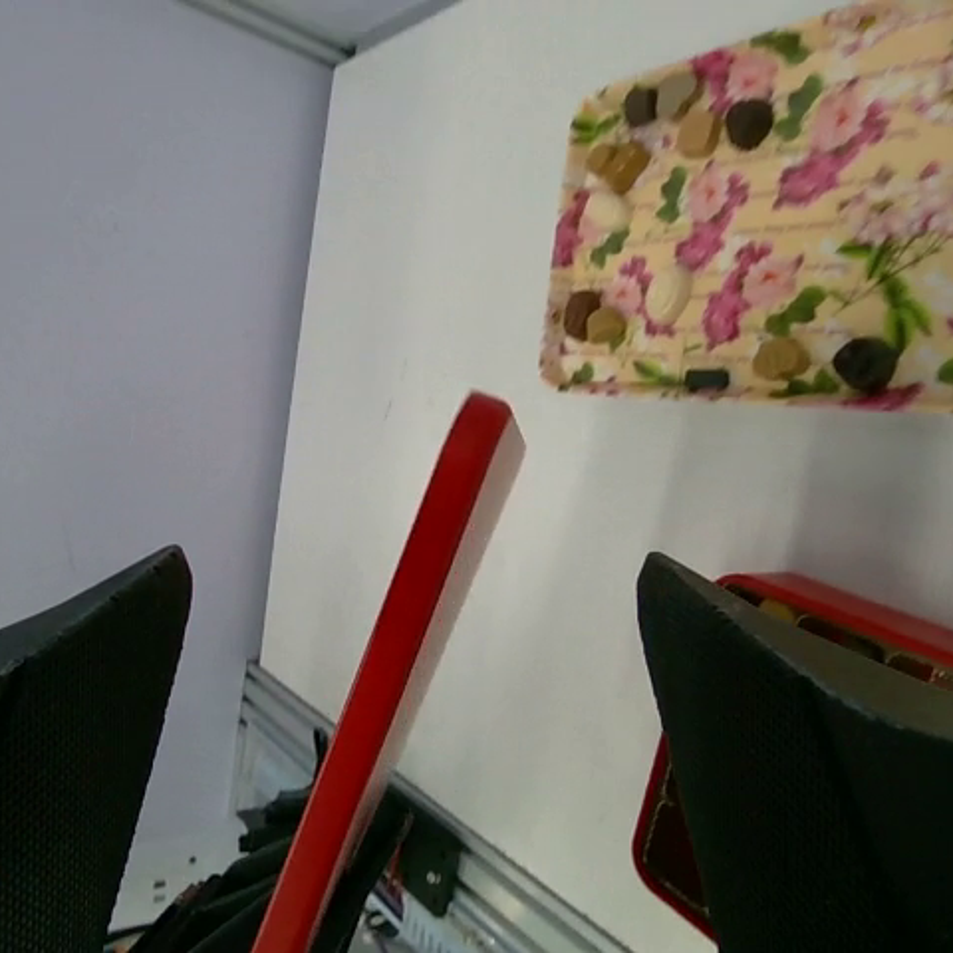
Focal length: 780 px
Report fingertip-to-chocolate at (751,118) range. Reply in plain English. The Euclidean distance from the gripper fingertips to the chocolate at (751,118) is 42.5 centimeters.
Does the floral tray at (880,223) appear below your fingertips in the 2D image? No.
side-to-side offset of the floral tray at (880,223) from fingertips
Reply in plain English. The sideways correction needed to align the end effector with the floral tray at (880,223) is 23.7 centimeters to the right.
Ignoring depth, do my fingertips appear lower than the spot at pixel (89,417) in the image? Yes.
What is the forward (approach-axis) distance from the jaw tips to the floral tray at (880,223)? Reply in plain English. Looking down the gripper's axis, the fingertips are behind the floral tray at (880,223) by 27.5 centimeters.
